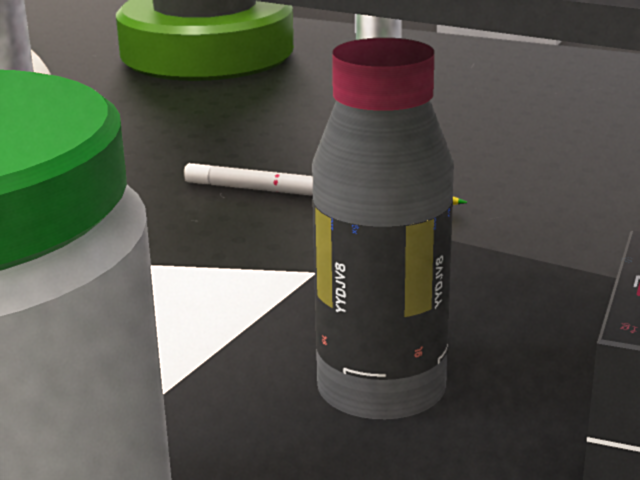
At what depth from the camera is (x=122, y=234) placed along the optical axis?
0.618 ft

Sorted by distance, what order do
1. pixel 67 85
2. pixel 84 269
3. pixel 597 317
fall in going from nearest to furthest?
pixel 84 269 → pixel 67 85 → pixel 597 317

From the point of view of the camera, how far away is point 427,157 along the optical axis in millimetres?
328

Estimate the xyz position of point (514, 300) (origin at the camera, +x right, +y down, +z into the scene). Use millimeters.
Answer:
(74, 23, 428)

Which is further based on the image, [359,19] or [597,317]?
[359,19]

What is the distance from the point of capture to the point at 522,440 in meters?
0.348

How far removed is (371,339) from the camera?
346 mm

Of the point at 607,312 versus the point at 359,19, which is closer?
the point at 607,312

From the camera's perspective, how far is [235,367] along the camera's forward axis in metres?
0.389

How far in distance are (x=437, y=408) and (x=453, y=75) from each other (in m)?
0.379

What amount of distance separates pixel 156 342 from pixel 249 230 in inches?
11.83

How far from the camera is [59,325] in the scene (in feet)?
0.574

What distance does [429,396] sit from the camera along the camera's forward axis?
1.188 ft

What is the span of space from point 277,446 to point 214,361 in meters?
0.055

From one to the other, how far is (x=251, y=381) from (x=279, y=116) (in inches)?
11.35

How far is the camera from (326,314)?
0.353 meters

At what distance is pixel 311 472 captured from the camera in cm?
33.5

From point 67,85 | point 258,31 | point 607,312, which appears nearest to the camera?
point 67,85

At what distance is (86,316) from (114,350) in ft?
0.035

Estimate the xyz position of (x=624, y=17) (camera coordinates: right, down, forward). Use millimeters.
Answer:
(52, -38, 193)

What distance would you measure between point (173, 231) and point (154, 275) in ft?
0.143

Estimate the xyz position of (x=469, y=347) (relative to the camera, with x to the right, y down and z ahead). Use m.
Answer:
(0.053, 0.038, 0.397)
